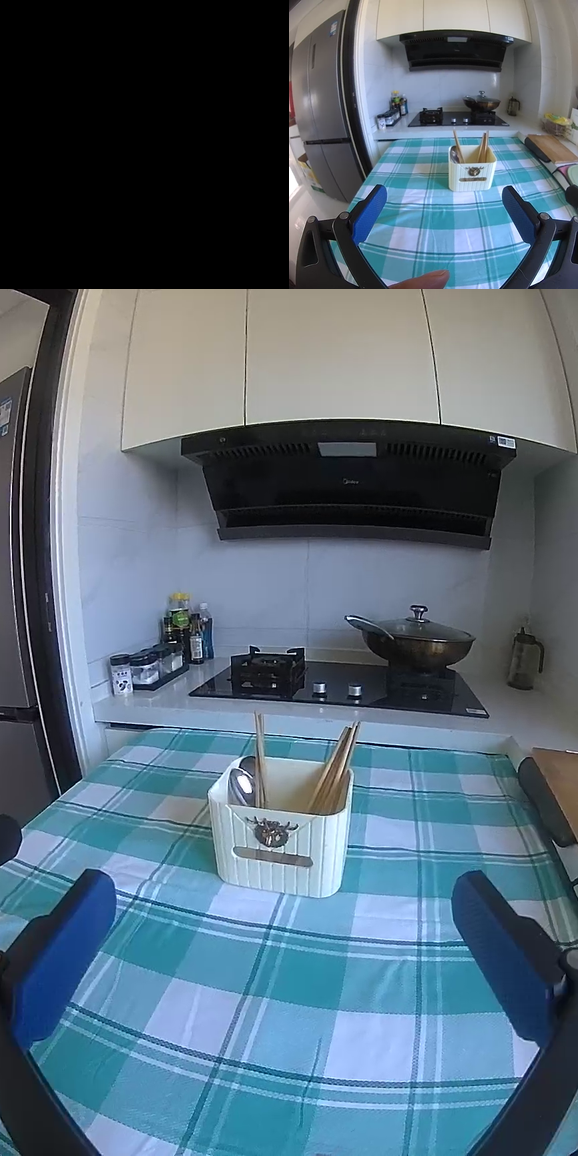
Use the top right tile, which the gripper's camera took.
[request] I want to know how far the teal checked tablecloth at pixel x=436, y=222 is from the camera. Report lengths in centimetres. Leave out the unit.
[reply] 36.1
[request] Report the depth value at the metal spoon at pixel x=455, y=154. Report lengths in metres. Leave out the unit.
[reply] 0.518
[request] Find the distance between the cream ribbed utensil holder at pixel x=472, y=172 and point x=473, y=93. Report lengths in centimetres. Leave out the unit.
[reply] 108.9
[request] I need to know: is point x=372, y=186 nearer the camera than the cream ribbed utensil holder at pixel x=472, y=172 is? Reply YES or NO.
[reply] NO
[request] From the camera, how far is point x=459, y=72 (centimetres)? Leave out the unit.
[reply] 120.7
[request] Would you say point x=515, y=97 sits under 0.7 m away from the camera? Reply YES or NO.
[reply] NO
